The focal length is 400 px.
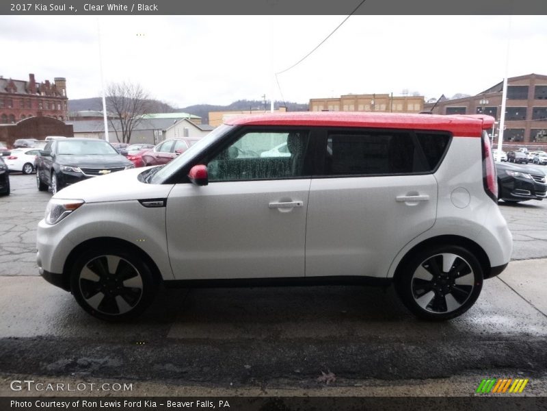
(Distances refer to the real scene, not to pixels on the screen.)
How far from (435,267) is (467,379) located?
92 centimetres

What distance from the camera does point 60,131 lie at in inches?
2581

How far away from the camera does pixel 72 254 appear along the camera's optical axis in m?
3.30

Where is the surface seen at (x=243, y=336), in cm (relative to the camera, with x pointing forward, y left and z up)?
(328, 25, -108)

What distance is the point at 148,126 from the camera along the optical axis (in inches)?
2854

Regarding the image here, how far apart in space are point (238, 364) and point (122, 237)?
136 centimetres

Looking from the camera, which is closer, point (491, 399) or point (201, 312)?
point (491, 399)

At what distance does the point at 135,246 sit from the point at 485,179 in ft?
9.72

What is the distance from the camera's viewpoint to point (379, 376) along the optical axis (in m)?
2.76

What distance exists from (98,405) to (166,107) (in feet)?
257

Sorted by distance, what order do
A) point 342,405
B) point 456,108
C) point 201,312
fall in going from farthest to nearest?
point 456,108 > point 201,312 > point 342,405

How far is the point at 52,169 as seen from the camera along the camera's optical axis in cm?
1023

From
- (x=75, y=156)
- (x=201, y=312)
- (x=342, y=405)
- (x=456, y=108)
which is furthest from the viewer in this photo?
(x=456, y=108)

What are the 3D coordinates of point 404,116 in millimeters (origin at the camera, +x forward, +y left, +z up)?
(3416, -1124, 766)

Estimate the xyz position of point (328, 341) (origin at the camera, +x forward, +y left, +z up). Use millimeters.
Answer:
(3203, -443, -1093)

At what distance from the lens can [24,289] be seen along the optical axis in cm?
423

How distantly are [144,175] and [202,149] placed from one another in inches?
33.3

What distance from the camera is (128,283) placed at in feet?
11.0

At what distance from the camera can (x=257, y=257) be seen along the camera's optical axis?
130 inches

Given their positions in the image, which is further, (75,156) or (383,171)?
(75,156)

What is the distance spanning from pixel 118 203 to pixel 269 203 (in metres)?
1.23

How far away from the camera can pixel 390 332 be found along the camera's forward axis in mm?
3342

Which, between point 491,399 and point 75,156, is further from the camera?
point 75,156
